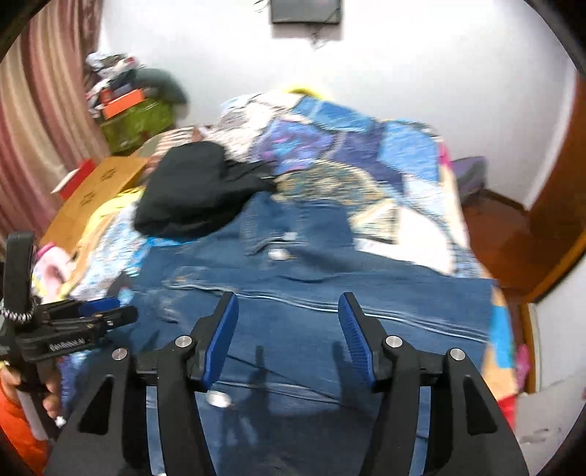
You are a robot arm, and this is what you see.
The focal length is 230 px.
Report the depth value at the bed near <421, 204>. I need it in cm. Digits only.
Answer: 46.0
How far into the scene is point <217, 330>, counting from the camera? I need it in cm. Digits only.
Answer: 8.5
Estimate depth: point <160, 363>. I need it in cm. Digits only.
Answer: 6.1
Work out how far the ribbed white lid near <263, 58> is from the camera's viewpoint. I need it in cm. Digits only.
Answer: not found
